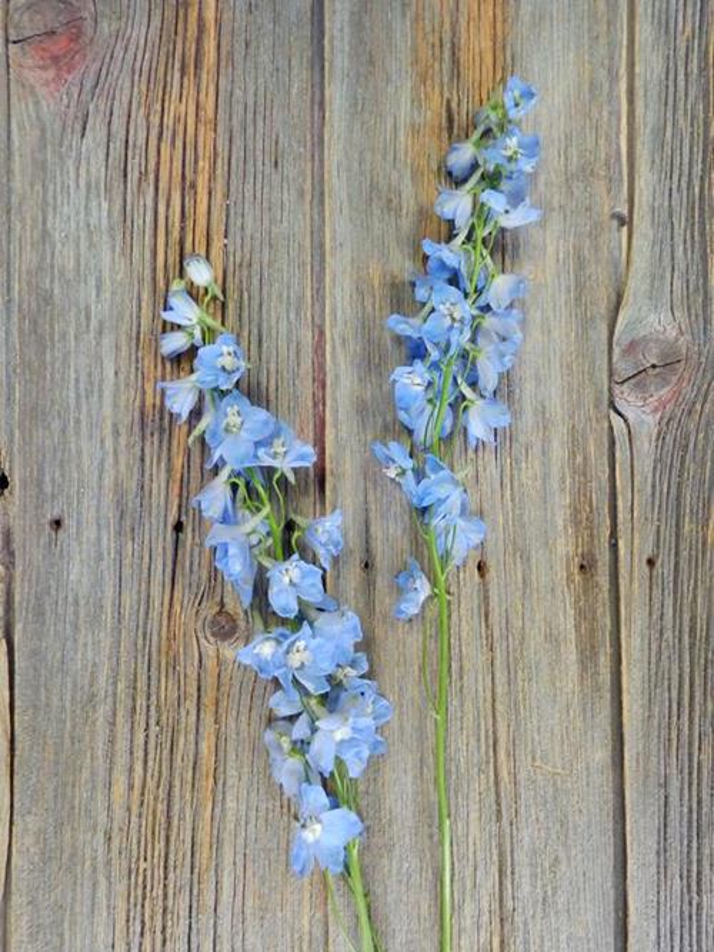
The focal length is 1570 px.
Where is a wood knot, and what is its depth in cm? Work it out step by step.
Location: (649, 370)
Edges: (626, 407), (671, 334)
Size in pixels = √((671 − 626)² + (407 − 334)²) = 86 px
Real size ≈ 4.4 cm
Depth = focal length × real size ÷ size in pixels = 1570 × 4.4 ÷ 86 = 80.3 cm
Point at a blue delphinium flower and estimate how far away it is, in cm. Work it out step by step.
Location: (293, 588)
Edges: (202, 257), (373, 942)
Size in pixels = √((373 − 202)² + (942 − 257)²) = 706 px
Real size ≈ 34.3 cm
Depth = focal length × real size ÷ size in pixels = 1570 × 34.3 ÷ 706 = 76.3 cm
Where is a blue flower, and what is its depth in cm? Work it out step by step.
Location: (322, 832)
Edges: (320, 867), (323, 790)
Size in pixels = √((323 − 320)² + (867 − 790)²) = 77 px
Real size ≈ 3.7 cm
Depth = focal length × real size ÷ size in pixels = 1570 × 3.7 ÷ 77 = 75.4 cm
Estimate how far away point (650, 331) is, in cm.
81.0
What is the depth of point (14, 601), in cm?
79.6
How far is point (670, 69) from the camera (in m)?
0.819
